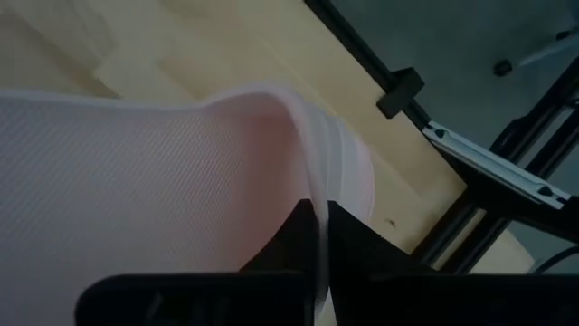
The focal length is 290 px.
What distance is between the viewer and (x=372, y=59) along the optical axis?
0.332 m

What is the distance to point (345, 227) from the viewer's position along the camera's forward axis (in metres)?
0.081

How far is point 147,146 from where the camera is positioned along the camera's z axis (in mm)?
190

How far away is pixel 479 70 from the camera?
1.337 metres

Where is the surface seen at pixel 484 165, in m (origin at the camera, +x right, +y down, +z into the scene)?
(0.218, -0.001, 0.328)

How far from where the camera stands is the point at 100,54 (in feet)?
0.877

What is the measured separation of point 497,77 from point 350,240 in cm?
166.2

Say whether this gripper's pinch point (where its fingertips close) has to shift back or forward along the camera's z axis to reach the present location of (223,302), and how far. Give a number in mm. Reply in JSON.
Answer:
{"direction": "back", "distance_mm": 74}

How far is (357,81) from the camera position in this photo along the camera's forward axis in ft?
1.089

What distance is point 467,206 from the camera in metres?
0.384

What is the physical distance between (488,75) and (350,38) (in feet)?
4.476

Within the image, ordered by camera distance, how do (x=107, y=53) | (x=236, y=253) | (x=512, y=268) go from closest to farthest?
(x=236, y=253) → (x=107, y=53) → (x=512, y=268)

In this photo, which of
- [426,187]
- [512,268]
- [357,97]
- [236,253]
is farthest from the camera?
[512,268]

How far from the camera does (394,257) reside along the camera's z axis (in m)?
0.064

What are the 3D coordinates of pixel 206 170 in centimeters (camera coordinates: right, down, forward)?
(-5.4, 0.3, 18.7)

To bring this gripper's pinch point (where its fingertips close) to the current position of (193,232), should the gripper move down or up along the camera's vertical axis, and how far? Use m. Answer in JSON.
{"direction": "down", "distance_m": 0.024}

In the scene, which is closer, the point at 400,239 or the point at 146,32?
the point at 146,32

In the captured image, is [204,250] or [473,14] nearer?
[204,250]

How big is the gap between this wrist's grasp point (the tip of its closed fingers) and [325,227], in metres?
0.021

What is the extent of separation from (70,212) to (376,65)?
1.041 ft

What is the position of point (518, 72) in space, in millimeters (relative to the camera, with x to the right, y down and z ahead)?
(1089, -445, 1387)

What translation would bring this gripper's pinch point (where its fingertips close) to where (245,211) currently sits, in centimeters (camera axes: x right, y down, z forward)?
(-3.8, 0.9, 7.2)

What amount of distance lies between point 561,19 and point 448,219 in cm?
166.3

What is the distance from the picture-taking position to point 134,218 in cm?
19.3

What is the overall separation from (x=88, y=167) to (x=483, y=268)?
485mm

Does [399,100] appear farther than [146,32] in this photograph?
Yes

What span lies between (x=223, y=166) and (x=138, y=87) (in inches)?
6.22
